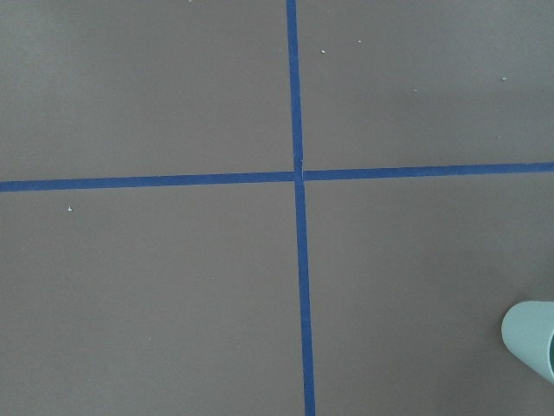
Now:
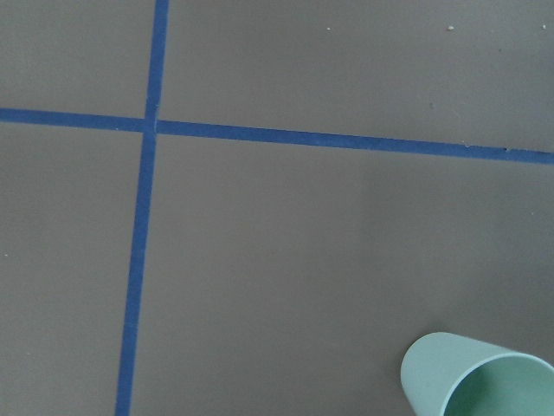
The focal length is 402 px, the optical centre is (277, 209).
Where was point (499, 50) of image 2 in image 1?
[540, 90]
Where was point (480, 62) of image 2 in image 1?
[528, 101]
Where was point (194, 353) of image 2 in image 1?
[351, 335]
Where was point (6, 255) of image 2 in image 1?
[212, 279]
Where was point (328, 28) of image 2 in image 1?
[416, 90]
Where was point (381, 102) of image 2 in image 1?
[460, 139]
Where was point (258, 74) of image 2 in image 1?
[370, 129]
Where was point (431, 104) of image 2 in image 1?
[497, 136]
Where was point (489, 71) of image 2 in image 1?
[535, 107]
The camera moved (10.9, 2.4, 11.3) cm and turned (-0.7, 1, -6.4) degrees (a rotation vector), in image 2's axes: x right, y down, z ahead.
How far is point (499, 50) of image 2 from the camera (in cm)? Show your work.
Same point in image 1: (540, 90)
Lens distortion: small
Corrected for the turn = (540, 90) rotated by (0.7, -1, 6.4) degrees = (543, 116)
Disparity in y = 116 - 50 = 66 px
Pixels from centre = 116 - 209 = -93 px
Depth = (focal length * move down - pixels from centre * move ahead) / disparity = (402 * 2.4 - (-93) * 11.3) / 66 = (964.8 - (-1050.9)) / 66 = 2015.7 / 66 = 30.5 cm
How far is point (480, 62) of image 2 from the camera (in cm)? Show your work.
Same point in image 1: (528, 101)
Lens distortion: small
Corrected for the turn = (528, 101) rotated by (0.7, -1, 6.4) degrees = (530, 125)
Disparity in y = 125 - 62 = 63 px
Pixels from centre = 125 - 209 = -84 px
Depth = (focal length * move down - pixels from centre * move ahead) / disparity = (402 * 2.4 - (-84) * 11.3) / 63 = (964.8 - (-949.2)) / 63 = 1914 / 63 = 30.4 cm
